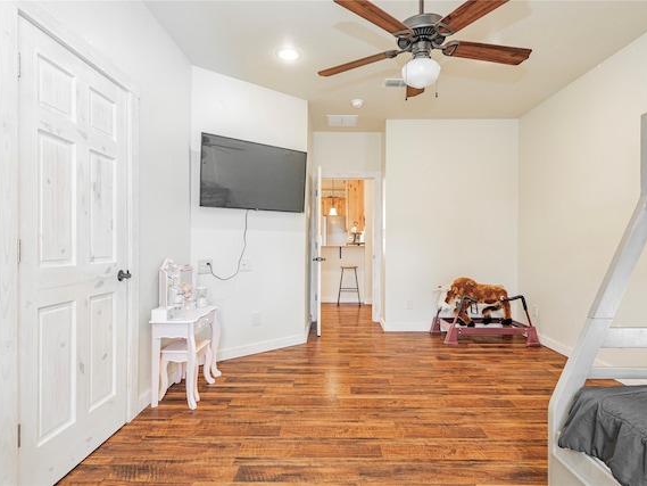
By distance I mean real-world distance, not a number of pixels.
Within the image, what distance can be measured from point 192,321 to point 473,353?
111 inches

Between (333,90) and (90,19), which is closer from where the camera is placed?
(90,19)

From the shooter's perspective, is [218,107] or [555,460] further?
[218,107]

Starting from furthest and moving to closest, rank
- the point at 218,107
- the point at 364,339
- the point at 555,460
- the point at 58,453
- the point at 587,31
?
the point at 364,339 > the point at 218,107 > the point at 587,31 > the point at 58,453 > the point at 555,460

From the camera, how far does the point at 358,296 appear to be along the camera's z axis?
708 centimetres

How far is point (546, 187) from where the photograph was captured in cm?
402

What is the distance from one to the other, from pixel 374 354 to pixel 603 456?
2.58 m

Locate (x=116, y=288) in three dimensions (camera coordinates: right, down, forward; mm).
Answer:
(-1226, 270, 2186)

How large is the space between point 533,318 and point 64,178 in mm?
4639

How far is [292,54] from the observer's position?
3.05m

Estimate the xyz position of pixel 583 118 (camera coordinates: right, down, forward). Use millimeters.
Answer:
(2465, -1172, 3395)

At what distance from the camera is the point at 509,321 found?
13.7ft

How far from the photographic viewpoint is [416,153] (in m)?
4.75

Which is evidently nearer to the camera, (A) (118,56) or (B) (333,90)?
(A) (118,56)

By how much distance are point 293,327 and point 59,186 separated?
2.74 meters

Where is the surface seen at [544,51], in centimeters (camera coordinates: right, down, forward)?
(181, -157, 295)

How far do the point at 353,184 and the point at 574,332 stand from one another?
5.31 meters

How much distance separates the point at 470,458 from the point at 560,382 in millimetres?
759

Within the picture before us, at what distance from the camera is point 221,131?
346 cm

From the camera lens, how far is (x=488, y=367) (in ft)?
10.8

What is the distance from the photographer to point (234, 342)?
3.55 m

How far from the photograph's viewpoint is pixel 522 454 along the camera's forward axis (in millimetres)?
1899

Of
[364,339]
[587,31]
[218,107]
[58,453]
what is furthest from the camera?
[364,339]
